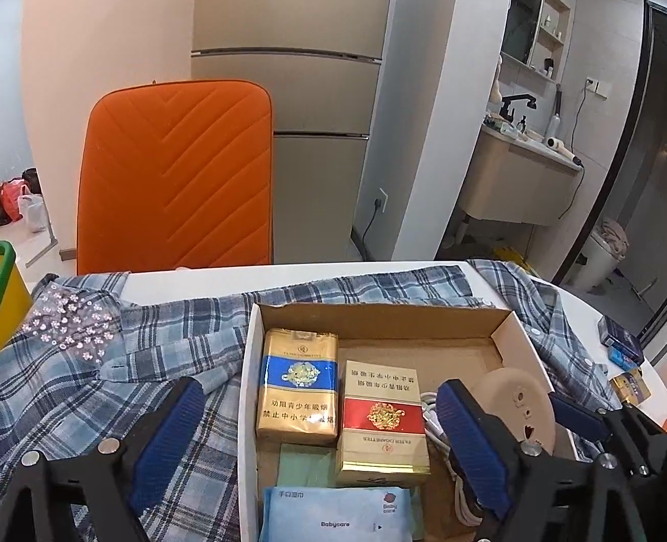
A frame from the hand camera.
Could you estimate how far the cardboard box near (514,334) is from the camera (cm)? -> The camera is 25.8 centimetres from the cardboard box near (514,334).
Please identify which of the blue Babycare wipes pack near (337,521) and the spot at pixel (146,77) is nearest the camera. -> Should be the blue Babycare wipes pack near (337,521).
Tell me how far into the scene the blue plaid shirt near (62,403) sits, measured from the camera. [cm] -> I'd say 14.1 centimetres.
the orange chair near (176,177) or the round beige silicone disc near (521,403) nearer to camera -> It looks like the round beige silicone disc is nearer.
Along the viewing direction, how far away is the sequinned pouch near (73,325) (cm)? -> It's 19.7 centimetres away.
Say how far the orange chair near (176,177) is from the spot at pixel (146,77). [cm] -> Looks like 96.6 centimetres.
